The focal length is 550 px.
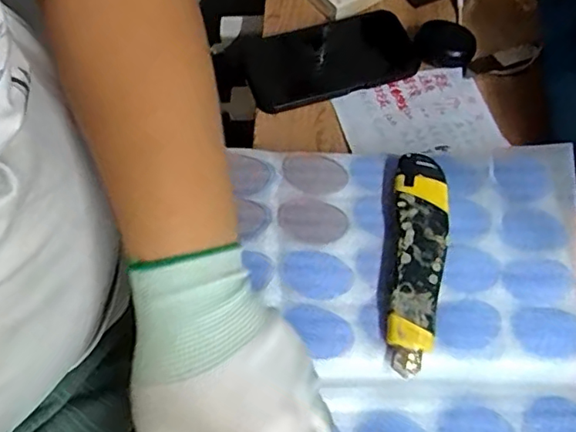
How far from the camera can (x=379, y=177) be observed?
427mm

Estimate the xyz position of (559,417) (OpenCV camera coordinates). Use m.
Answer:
(0.177, 0.131, 0.362)

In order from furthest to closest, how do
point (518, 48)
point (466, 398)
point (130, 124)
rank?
point (518, 48), point (466, 398), point (130, 124)

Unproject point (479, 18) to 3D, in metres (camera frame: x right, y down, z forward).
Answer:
(0.214, -0.220, 0.620)

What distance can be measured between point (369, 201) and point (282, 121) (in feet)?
0.457

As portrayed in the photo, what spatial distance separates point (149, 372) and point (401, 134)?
33.1cm

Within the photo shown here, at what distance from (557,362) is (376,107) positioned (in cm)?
27.2

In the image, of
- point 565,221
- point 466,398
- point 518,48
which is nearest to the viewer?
point 466,398

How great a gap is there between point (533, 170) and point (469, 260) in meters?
0.080

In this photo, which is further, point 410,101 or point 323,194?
point 410,101

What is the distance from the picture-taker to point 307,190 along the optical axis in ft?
1.387

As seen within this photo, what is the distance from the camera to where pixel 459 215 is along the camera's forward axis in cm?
42.0

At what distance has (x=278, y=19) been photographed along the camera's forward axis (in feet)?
1.861

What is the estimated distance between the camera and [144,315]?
0.284m

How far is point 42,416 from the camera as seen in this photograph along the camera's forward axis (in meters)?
0.356

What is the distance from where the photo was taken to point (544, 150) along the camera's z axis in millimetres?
394

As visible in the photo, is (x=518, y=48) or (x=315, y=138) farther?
(x=518, y=48)

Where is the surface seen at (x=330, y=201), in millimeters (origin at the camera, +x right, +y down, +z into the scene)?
(32, -11, 419)

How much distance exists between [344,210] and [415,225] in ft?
0.177

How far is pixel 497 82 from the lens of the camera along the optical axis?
567mm

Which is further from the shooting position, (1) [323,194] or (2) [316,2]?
(2) [316,2]

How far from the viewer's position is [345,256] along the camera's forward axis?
0.402 metres

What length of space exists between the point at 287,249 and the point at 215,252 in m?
0.117
